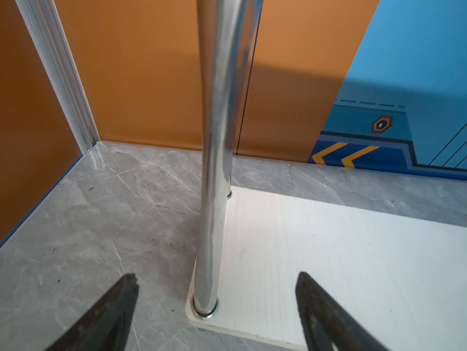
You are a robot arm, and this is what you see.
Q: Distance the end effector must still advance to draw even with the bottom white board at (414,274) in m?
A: About 0.110 metres
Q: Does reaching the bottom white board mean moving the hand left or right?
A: Right
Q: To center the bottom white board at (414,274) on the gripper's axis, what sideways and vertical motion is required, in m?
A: Right 0.265 metres, then down 0.142 metres
